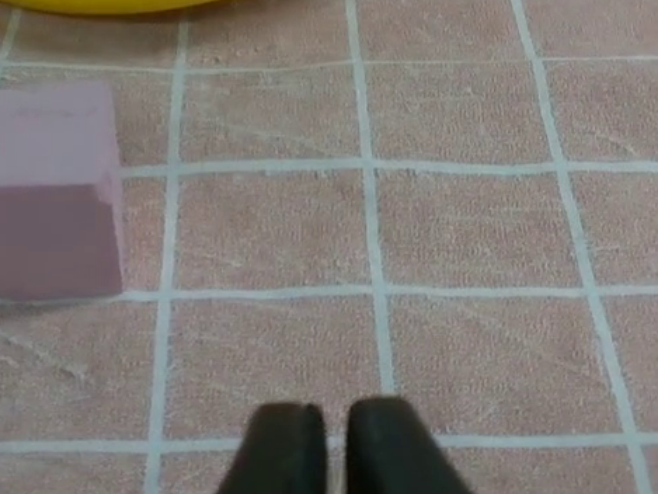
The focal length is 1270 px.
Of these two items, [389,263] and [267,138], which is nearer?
[389,263]

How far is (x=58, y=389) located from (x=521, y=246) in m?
0.111

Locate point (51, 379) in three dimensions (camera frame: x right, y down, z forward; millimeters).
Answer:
(-59, 28, 271)

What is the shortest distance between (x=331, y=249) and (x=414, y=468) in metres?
0.198

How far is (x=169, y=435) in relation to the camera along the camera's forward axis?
0.858ft

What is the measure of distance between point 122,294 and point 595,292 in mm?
107

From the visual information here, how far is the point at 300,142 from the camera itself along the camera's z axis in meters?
0.322

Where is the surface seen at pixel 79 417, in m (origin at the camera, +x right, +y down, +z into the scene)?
(-0.052, 0.035, 0.264)

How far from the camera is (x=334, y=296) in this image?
28.7 cm

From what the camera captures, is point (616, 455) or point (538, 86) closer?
point (616, 455)

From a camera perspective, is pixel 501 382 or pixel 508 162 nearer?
pixel 501 382

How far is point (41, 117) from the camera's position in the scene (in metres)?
0.276

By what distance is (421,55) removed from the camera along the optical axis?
0.350 m

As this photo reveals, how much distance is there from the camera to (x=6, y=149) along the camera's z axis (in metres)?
0.268

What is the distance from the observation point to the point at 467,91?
0.338 m

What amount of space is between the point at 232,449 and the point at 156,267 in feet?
0.176

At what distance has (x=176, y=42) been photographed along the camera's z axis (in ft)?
1.149

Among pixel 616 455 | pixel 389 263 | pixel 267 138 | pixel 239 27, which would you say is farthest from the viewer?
pixel 239 27

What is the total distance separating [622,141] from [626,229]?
3.2 cm

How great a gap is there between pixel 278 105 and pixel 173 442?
0.347 ft

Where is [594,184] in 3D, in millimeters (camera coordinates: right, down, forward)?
(65, -15, 315)

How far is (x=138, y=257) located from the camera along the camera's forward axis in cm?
29.5

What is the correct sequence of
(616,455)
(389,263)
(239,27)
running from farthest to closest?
(239,27) > (389,263) > (616,455)
